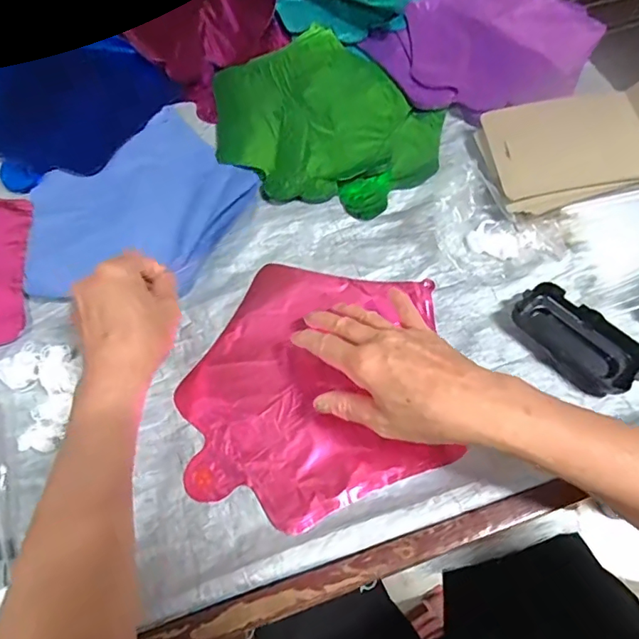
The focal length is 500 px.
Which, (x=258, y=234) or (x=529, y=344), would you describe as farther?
(x=258, y=234)

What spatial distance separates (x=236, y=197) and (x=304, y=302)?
0.473ft

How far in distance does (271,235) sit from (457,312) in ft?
0.662

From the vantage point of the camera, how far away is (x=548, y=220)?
0.501m

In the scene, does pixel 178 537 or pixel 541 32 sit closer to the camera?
pixel 178 537

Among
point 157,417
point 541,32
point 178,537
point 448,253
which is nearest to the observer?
point 178,537

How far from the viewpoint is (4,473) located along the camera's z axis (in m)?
0.405

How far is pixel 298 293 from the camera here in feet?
1.578

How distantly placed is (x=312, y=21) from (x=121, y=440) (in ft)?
2.004

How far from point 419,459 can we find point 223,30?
589 millimetres

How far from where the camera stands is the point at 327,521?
381mm

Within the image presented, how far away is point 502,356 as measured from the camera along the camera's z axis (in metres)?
0.449

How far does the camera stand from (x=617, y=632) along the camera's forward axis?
48.4 centimetres

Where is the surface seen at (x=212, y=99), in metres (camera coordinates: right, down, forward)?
(-0.131, -0.269, 0.610)

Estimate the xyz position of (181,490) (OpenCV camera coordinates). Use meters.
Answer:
(-0.110, 0.137, 0.399)

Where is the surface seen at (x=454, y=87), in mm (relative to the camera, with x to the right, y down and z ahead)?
(161, -276, 593)

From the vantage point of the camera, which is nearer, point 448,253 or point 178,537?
point 178,537

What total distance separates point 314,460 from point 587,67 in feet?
1.876

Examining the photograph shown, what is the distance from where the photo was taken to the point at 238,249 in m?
0.505

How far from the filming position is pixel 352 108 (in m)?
0.583

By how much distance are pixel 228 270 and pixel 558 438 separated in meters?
0.327

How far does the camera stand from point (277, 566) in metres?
0.364

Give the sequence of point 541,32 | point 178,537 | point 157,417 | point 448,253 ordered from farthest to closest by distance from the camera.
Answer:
point 541,32, point 448,253, point 157,417, point 178,537
